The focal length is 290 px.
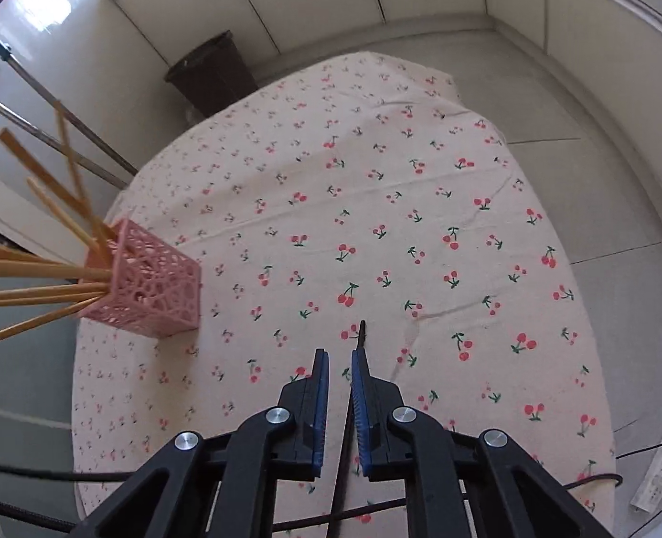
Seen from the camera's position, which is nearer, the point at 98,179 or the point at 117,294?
the point at 117,294

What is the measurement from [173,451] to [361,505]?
0.149 m

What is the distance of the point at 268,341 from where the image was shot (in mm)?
218

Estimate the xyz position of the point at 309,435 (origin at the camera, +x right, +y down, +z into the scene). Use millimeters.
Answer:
(-6, 47, 74)

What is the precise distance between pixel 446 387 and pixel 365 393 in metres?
0.100

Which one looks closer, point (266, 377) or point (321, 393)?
point (321, 393)

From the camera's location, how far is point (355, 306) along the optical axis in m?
0.206

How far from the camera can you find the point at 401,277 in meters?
0.203

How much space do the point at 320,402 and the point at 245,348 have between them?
0.150 m

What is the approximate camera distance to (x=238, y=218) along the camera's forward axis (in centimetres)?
28.6

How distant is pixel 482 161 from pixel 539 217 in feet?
0.233

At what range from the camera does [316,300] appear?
0.714ft

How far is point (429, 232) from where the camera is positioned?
20.9 centimetres

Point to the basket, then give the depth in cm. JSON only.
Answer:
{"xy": [151, 286], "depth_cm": 20.5}

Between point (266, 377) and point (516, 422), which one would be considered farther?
point (266, 377)

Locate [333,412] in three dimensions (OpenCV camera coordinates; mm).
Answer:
(1, 94, 179)

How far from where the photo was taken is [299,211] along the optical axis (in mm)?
259

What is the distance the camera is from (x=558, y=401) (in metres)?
0.130
